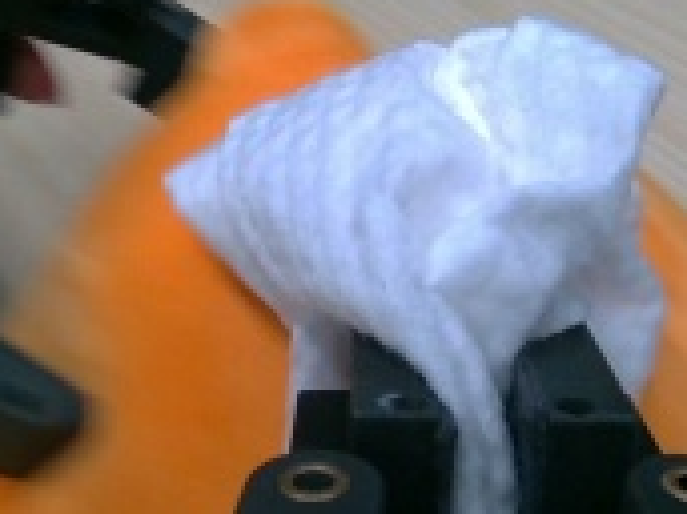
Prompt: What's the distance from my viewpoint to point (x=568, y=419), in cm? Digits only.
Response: 7.3

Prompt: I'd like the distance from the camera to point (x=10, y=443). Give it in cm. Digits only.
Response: 10.3

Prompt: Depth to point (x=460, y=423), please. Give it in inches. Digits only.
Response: 3.2

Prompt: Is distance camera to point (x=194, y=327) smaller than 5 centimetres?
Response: No

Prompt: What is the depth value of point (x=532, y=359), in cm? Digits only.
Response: 8.3

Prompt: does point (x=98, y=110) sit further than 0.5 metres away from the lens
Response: No

